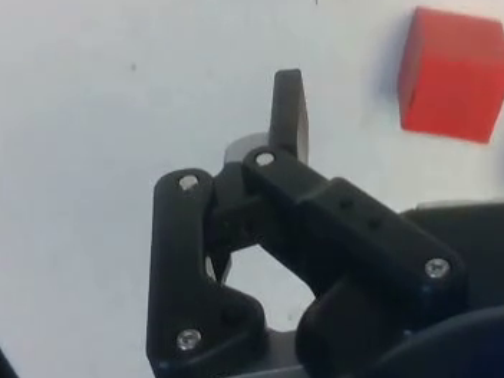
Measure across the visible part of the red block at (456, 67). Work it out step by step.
Real span ~ 6.6 cm
Opposite edges: (445, 135), (466, 16)
Span in pixels = sqrt((466 - 445)**2 + (135 - 16)**2) = 121 px
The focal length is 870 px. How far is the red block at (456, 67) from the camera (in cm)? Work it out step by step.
Distance from the camera = focal length * real span / span in pixels = 870 * 6.6 / 121 = 47.5 cm
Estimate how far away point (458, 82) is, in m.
0.449
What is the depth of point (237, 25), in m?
0.486
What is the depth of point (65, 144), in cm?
53.9
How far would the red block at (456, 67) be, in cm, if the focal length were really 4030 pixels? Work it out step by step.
Distance from the camera = focal length * real span / span in pixels = 4030 * 6.6 / 121 = 219.8 cm
